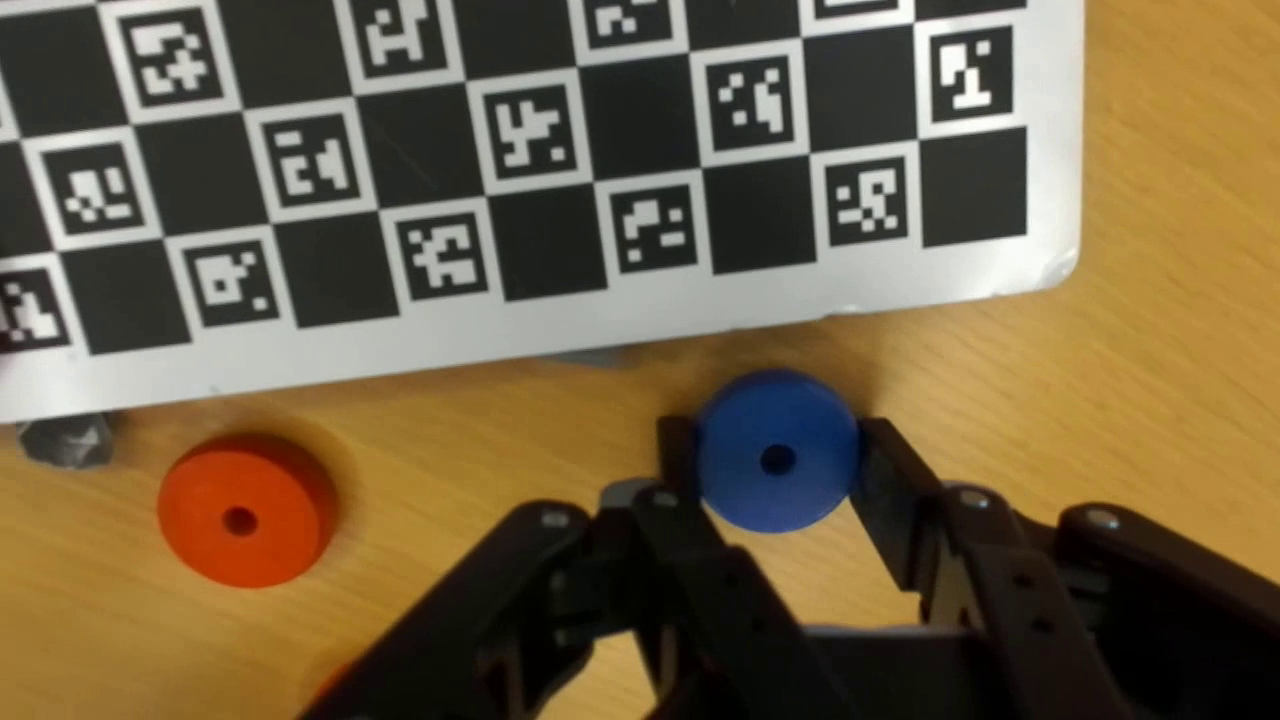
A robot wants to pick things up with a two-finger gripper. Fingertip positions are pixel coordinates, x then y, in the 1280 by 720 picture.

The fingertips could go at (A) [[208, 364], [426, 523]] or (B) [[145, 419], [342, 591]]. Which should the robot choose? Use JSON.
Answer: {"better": "B", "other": "slips"}

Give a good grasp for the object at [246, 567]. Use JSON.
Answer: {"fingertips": [[232, 343], [275, 638]]}

